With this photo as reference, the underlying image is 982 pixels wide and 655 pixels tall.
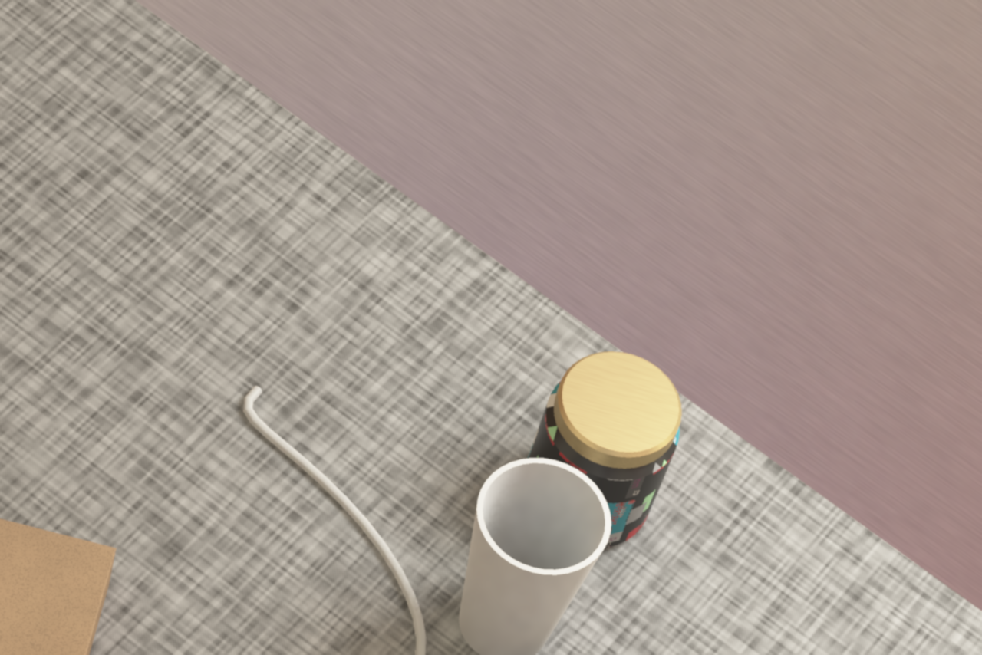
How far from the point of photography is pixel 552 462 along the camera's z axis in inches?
78.64

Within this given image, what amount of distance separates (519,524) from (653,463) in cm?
8.0

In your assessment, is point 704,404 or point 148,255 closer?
point 148,255

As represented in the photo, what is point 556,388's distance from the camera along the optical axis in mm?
2065

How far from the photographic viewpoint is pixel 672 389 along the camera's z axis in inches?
80.94

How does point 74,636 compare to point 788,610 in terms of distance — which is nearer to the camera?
point 74,636

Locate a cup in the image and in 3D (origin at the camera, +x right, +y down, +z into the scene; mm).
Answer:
(534,534), at (23, 110, 2041)

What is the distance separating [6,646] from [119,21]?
456 mm

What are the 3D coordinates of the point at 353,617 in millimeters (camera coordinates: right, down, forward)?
(-74, 156, 2052)

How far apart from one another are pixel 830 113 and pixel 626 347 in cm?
34.4

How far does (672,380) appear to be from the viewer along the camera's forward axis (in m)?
3.262

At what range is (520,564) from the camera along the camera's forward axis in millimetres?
1958

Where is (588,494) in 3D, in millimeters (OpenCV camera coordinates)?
(51, 87, 1998)

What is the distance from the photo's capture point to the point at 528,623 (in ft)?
6.594

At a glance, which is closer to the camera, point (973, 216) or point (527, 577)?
point (527, 577)

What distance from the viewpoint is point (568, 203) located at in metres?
3.350

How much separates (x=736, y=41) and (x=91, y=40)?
1336mm

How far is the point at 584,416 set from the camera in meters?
2.035
